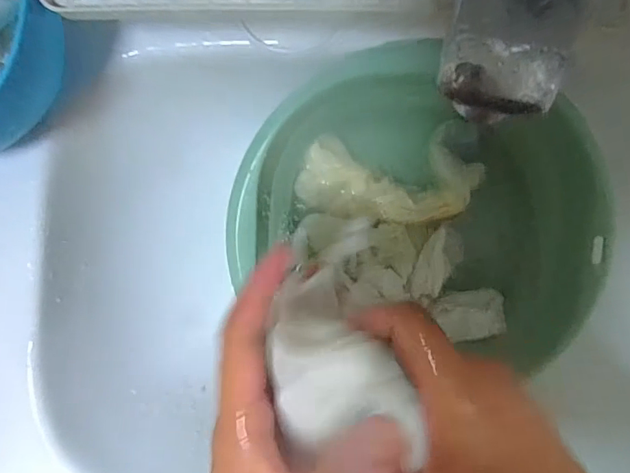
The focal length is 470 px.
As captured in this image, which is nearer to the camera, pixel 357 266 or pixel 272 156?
pixel 272 156

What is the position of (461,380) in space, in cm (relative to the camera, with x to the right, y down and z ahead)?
(5.7, 5.6, 18.4)

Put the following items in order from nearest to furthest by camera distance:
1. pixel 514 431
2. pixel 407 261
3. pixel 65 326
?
1. pixel 514 431
2. pixel 65 326
3. pixel 407 261

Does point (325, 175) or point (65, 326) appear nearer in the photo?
point (65, 326)

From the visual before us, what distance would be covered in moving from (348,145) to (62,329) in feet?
0.782

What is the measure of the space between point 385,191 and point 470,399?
202 mm

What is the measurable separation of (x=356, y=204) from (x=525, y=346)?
0.171m

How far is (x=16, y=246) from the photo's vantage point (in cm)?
34.8

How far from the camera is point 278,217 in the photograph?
0.353 metres

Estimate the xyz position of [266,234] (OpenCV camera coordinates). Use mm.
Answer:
(-35, -2, 341)

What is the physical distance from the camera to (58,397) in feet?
0.993

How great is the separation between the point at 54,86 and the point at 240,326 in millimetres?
189

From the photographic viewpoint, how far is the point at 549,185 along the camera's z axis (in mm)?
336

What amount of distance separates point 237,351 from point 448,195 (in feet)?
0.693

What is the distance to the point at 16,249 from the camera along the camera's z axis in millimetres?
348

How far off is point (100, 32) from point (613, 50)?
335 millimetres

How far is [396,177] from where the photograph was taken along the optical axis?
358mm

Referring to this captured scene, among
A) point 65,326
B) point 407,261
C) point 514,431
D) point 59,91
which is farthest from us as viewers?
point 407,261

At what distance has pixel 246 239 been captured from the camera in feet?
1.040

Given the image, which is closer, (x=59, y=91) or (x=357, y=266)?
(x=59, y=91)

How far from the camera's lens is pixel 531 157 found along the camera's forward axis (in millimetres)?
342

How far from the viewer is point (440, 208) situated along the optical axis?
352 millimetres

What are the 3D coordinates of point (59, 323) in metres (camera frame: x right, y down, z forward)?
(-0.168, 0.057, 0.308)
